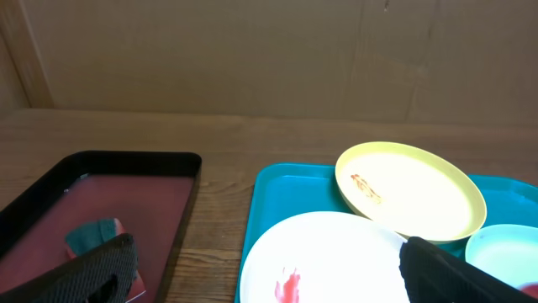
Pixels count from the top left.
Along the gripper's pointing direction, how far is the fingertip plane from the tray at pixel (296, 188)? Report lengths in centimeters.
Around 26.1 cm
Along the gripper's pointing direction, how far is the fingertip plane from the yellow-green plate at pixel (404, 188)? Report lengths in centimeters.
Around 25.5 cm
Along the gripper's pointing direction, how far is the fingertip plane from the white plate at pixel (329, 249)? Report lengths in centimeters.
Around 14.6 cm
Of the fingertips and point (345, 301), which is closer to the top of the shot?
The fingertips
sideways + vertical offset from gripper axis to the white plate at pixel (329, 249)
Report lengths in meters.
0.065 m to the right, then 0.150 m down
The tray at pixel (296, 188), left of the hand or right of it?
Right
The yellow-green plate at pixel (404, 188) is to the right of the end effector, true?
Yep
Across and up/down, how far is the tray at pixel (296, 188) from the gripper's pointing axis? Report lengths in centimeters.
3.8 cm to the right, then 14.7 cm down
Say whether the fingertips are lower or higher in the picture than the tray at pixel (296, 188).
Lower
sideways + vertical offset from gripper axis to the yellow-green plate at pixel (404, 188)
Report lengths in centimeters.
19.2 cm to the right, then 14.5 cm down
